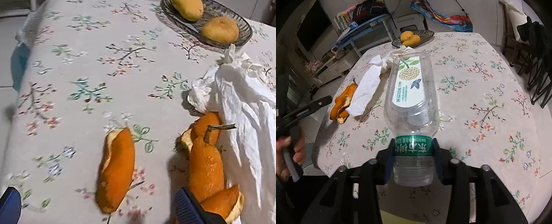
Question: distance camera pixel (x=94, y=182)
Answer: The depth is 15.8 cm.

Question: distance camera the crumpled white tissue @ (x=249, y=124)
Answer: The depth is 17.5 cm.

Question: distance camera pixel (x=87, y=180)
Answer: The depth is 15.7 cm.

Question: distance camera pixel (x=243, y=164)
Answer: The depth is 16.2 cm.

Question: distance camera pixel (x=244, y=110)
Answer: The depth is 18.1 cm.

